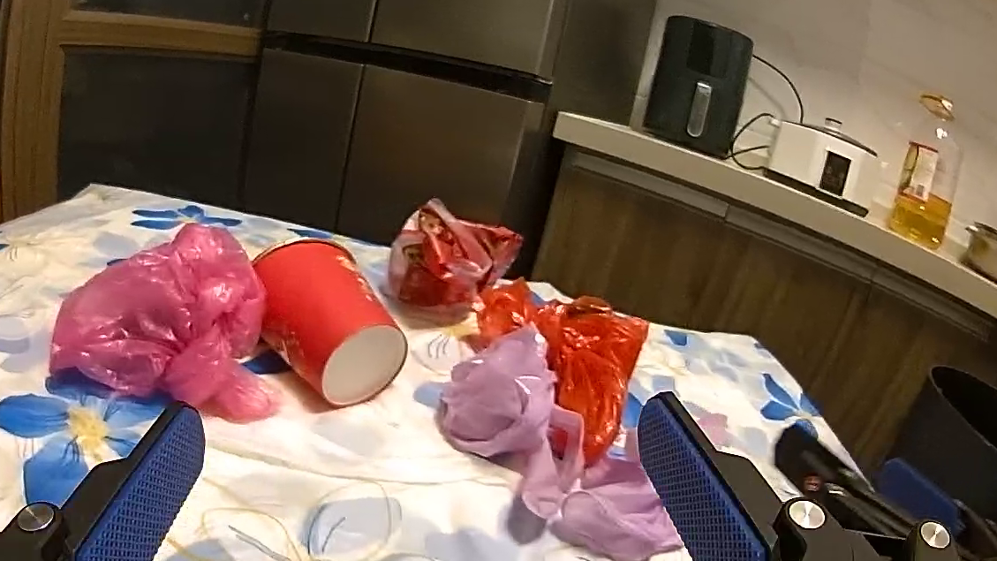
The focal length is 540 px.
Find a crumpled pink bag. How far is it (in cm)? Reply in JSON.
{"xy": [164, 317], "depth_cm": 22.2}
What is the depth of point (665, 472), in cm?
9.3
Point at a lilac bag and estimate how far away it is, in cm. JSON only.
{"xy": [517, 419], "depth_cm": 23.6}
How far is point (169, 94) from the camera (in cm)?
109.8
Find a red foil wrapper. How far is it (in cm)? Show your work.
Location: (447, 255)
Opposite edges: (428, 313), (466, 220)
Size in the image = sqrt((466 - 428)^2 + (313 - 220)^2) = 100 px
Real size ≈ 7.2 cm
Distance from the camera = focal length * real size / size in the image = 540 * 7.2 / 100 = 38.9 cm
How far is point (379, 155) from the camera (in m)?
1.023
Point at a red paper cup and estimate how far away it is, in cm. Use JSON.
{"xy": [332, 326], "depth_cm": 25.6}
